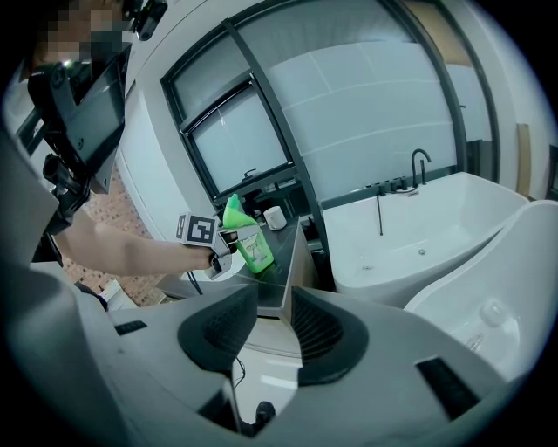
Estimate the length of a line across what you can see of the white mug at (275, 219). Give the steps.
Actual span ≈ 10.2 cm
Opposite edges: (270, 208), (279, 228)
Span in pixels = sqrt((279 - 270)^2 + (228 - 208)^2) = 22 px
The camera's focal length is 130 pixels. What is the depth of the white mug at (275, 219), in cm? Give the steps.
Depth = focal length * actual span / span in pixels = 130 * 10.2 / 22 = 60.3 cm
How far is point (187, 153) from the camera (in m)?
1.079
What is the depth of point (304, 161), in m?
0.994
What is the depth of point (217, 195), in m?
1.284
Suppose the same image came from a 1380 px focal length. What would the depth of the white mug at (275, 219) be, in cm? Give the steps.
Depth = focal length * actual span / span in pixels = 1380 * 10.2 / 22 = 639.8 cm
